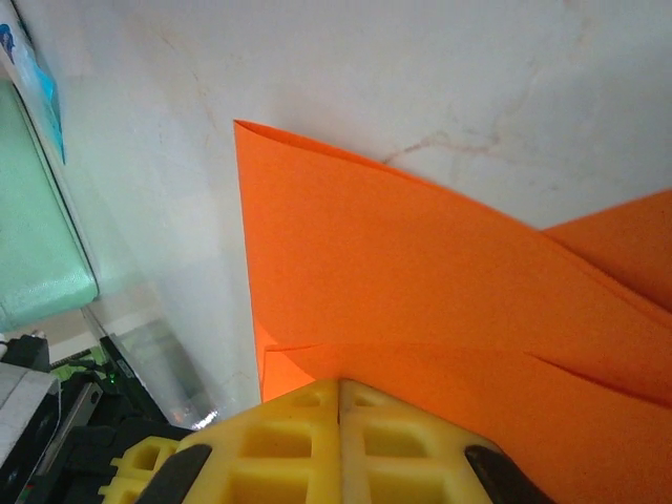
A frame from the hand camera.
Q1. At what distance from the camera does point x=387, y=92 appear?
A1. Around 5.8 centimeters.

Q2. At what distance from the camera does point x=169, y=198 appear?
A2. Around 14.7 centimeters.

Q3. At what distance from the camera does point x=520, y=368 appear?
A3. Around 5.6 centimeters.

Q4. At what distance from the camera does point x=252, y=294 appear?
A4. Around 10.5 centimeters.

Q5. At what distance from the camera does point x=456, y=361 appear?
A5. Around 6.3 centimeters.

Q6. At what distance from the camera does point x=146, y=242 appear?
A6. Around 19.4 centimeters.

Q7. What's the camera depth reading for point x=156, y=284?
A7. Around 20.5 centimeters.

